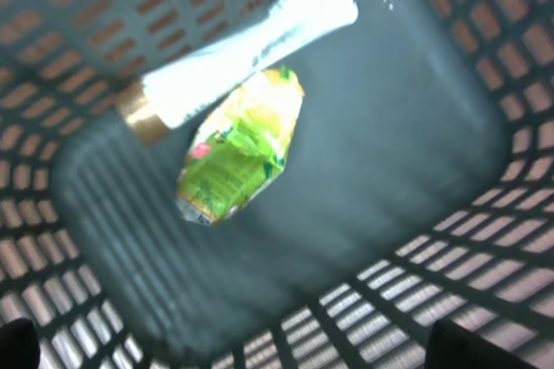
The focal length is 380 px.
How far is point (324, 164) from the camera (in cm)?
32.4
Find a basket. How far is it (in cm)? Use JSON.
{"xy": [263, 314], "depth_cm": 32.2}
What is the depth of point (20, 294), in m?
0.236
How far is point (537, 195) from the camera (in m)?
0.252
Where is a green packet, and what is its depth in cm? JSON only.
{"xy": [238, 151], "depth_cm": 27.0}
